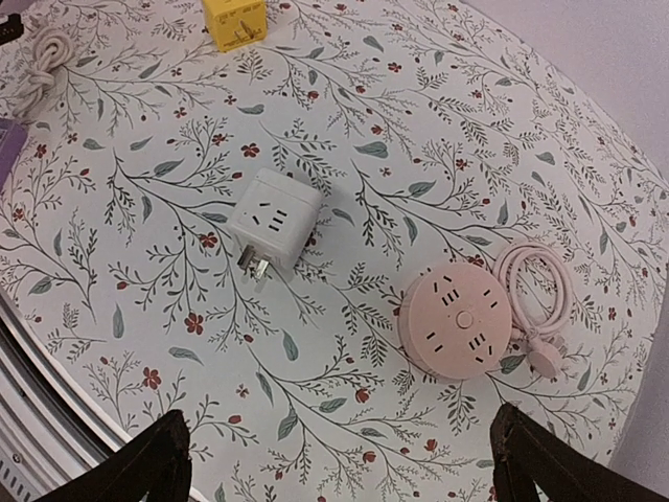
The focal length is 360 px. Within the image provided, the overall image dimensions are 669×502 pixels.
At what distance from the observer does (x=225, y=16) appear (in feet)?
1.019

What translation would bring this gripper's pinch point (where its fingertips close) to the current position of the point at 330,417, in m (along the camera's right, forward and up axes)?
(-0.005, 0.183, -0.088)

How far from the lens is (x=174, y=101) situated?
33.4cm

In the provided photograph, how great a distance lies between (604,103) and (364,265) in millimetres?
487

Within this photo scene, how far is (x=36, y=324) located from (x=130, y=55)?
326 millimetres

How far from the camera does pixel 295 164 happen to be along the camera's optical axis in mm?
331

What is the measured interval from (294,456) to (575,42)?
0.632m

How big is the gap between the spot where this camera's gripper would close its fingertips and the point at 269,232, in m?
0.178

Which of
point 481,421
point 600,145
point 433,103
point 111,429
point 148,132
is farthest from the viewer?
point 600,145

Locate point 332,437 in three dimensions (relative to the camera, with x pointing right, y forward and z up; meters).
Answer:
(-0.002, 0.272, -0.158)

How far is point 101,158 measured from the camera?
30.7cm

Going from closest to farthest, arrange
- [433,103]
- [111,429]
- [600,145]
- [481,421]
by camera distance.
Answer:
[111,429]
[481,421]
[433,103]
[600,145]

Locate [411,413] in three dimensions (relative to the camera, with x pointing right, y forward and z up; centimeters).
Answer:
(6.6, 28.5, -14.4)

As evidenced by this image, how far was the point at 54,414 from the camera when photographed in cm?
23.8

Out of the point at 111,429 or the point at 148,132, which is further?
the point at 148,132

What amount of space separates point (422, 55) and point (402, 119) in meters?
0.116

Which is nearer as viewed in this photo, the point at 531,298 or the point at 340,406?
the point at 340,406

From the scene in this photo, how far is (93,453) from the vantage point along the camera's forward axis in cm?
23.6

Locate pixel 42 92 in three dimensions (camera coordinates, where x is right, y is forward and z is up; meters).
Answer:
(-0.376, 0.318, 0.201)

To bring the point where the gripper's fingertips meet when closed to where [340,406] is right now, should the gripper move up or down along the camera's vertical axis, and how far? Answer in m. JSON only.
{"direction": "down", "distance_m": 0.079}

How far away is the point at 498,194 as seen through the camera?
354 millimetres

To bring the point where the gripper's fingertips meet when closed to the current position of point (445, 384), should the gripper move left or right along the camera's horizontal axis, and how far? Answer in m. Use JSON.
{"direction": "right", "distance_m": 0.098}

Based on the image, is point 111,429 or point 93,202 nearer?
point 111,429

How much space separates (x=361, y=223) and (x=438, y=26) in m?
0.325

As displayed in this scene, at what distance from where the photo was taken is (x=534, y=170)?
372 millimetres

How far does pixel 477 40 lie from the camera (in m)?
0.423

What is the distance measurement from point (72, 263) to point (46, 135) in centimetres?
17.0
